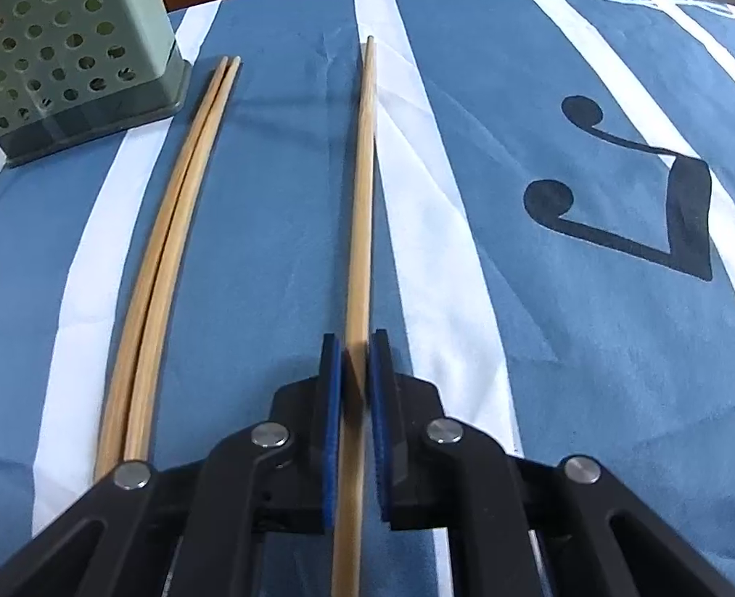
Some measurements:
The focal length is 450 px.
How far back from the lens is the spot at (689,86)? Tell me briefly. Answer: Roughly 19.7 cm.
How far back from the lens is the spot at (5,416)? Tell me briefly. Answer: Roughly 12.7 cm.
How far back from the lens is the spot at (366,303)? Tell me briefly. Answer: Roughly 14.0 cm.
How far back from the lens is the spot at (408,384)? Tell me briefly. Answer: Roughly 10.1 cm.
How far back from the lens is the spot at (99,499)? Tell me briefly. Answer: Roughly 6.0 cm.
How far back from the lens is the spot at (619,464)? Tell me briefly. Answer: Roughly 11.0 cm.
Say how far the spot at (366,303) is from the spot at (5,416). Tell me briefly. Answer: Estimated: 14.8 cm.
How far from the camera would you say the spot at (241,305) is? Tell me briefly. Answer: About 14.6 cm.
